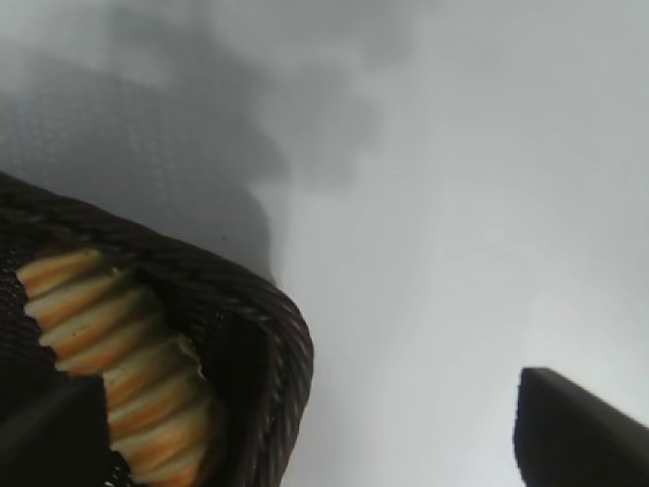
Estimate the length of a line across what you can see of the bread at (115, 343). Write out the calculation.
Physical size: about 13.4 cm
Edge pixels: (54, 255), (207, 476)
Size in the image = sqrt((207 - 54)^2 + (476 - 255)^2) = 269 px
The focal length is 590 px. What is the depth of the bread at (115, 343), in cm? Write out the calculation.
Distance = focal length * physical size / size in the image = 590 * 13.4 / 269 = 29.4 cm
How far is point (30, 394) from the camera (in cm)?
32.4
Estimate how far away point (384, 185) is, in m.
0.297
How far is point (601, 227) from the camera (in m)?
0.285
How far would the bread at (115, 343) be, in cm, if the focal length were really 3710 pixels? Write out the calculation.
Distance = focal length * physical size / size in the image = 3710 * 13.4 / 269 = 184.8 cm
